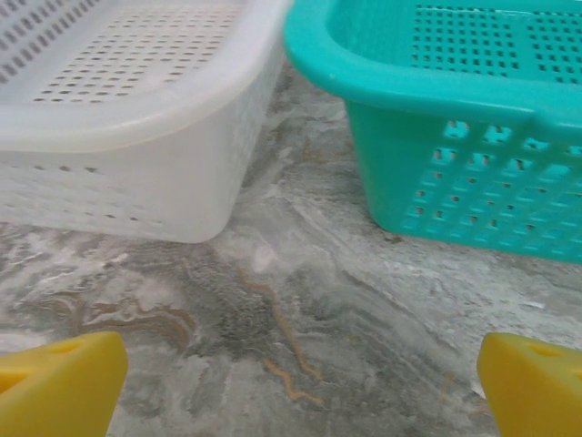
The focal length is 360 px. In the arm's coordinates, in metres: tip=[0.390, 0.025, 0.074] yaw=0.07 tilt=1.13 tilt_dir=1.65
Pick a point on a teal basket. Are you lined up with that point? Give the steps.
Teal basket: at (461, 91)
Where the gripper would land if lowered straight down: (305, 402)
Gap right in the image ≈ 0.037 m
Gap up in the image ≈ 0.039 m
Image right, in the arm's axes = (cos(yaw), sin(yaw)) = (cos(0.07), sin(0.07)) = (0.998, 0.070)
Image up, in the arm's axes = (-sin(yaw), cos(yaw)) = (-0.070, 0.998)
Move = gap right * image right + gap up * image up = 0.037 * (0.998, 0.070) + 0.039 * (-0.070, 0.998) = (0.034, 0.042) m
Goal = tip + move = (0.390, 0.025) + (0.034, 0.042) = (0.424, 0.067) m
Length of the move = sqrt(0.034^2 + 0.042^2) = 0.054 m
Lined up (within 0.02 m)? 0.054 >= 0.02, so no
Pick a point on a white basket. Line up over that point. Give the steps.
White basket: at (134, 100)
Where the gripper would land if lowered straight down: (305, 402)
Gap right in the image ≈ -0.034 m
Gap up in the image ≈ 0.038 m
Image right, in the arm's axes = (cos(yaw), sin(yaw)) = (cos(0.07), sin(0.07)) = (0.998, 0.070)
Image up, in the arm's axes = (-sin(yaw), cos(yaw)) = (-0.070, 0.998)
Move = gap right * image right + gap up * image up = -0.034 * (0.998, 0.070) + 0.038 * (-0.070, 0.998) = (-0.037, 0.036) m
Goal = tip + move = (0.390, 0.025) + (-0.037, 0.036) = (0.353, 0.061) m
Length of the move = sqrt((-0.037)^2 + 0.036^2) = 0.052 m
Lined up before moving (within 0.02 m)? 0.052 >= 0.02, so no
